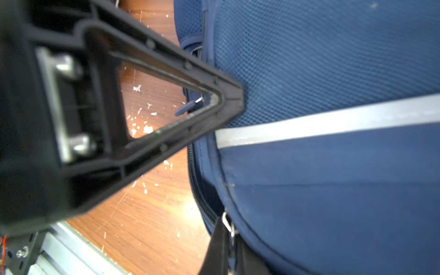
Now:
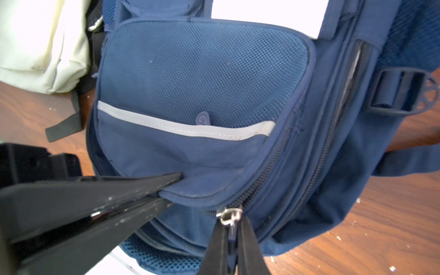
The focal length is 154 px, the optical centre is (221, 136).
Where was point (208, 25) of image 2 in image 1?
out of view
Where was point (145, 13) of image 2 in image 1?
out of view
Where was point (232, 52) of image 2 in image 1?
out of view
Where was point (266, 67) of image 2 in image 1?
out of view
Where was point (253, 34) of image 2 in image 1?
out of view
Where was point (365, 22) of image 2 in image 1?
out of view
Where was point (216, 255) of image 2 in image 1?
on the gripper
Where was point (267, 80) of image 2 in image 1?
out of view
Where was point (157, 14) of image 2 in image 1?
out of view
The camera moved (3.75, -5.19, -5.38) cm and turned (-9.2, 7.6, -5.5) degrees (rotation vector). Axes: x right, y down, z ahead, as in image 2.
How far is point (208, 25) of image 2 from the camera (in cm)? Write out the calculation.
Match in image 1: out of view, so can't triangulate
Estimated depth ≈ 14.2 cm
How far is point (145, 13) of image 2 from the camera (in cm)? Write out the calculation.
Match in image 1: out of view, so can't triangulate
Estimated depth ≈ 18.6 cm
